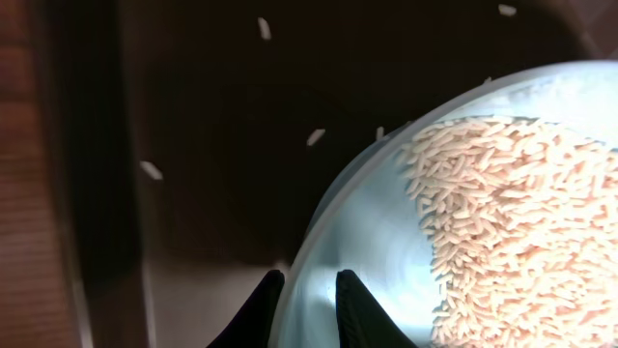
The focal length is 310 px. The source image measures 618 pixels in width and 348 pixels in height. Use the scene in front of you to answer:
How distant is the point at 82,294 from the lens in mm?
99

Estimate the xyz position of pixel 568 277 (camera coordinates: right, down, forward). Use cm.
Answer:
(8.6, 3.4, 10.3)

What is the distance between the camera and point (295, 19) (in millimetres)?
90

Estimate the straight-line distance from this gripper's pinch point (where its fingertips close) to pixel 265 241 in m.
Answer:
0.020

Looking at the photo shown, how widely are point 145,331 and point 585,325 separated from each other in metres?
0.148

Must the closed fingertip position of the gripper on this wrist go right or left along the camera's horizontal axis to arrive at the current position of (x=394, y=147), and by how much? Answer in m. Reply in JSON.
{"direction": "right", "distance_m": 0.027}

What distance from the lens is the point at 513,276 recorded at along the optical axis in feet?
0.355

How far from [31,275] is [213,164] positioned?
0.067 meters

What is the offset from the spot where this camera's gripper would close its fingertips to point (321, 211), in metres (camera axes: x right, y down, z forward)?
(0.004, -0.022, 0.007)

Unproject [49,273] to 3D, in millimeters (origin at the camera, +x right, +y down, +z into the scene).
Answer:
(-81, 31, 97)

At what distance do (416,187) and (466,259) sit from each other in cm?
3.3

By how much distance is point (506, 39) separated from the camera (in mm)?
99

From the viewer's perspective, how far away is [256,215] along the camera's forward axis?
0.100 metres

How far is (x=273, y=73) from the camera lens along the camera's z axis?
0.303 feet

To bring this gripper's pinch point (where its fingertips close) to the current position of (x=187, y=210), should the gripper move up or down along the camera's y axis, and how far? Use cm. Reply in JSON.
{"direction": "up", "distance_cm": 2.3}

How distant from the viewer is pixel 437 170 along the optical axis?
10.2cm

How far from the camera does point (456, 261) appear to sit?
111 millimetres

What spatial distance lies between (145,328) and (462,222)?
0.113 meters

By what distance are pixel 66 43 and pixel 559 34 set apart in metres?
0.148

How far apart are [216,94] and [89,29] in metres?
0.037

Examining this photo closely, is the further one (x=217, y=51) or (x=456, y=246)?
(x=456, y=246)

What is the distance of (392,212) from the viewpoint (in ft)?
0.350

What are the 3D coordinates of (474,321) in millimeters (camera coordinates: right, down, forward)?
(59, 53, 112)
